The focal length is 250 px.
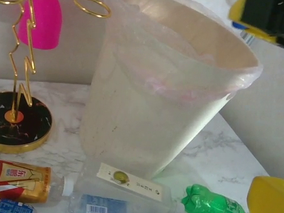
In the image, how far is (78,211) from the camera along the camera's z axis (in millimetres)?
369

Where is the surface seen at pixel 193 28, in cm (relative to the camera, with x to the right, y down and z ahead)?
(10.8, -16.5, 54.9)

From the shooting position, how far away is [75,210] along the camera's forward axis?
0.37 metres

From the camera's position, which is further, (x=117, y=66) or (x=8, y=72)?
(x=8, y=72)

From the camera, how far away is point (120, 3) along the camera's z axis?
33.3 cm

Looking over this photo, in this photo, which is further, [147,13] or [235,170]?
[235,170]

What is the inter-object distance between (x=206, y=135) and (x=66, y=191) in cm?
47.2

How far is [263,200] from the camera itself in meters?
0.09

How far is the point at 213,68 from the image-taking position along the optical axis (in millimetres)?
336

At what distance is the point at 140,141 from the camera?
437mm

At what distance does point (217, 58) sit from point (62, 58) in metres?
0.38

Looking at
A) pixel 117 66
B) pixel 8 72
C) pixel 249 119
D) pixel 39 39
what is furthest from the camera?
pixel 249 119

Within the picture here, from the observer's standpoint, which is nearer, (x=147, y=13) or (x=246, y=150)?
(x=147, y=13)

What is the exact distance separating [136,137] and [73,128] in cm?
19.3

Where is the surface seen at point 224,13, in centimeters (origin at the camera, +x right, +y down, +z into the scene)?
(24.0, -27.0, 76.0)

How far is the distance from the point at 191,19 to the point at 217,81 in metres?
0.24

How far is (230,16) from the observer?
0.34 metres

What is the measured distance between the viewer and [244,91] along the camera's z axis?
34.57 inches

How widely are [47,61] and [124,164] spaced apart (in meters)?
0.34

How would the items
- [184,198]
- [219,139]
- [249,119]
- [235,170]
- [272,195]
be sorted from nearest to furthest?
[272,195] < [184,198] < [235,170] < [219,139] < [249,119]

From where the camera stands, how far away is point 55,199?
15.89 inches

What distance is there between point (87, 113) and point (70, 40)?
219 mm

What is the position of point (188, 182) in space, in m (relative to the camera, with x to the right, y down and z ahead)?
(0.106, 0.174, 0.588)
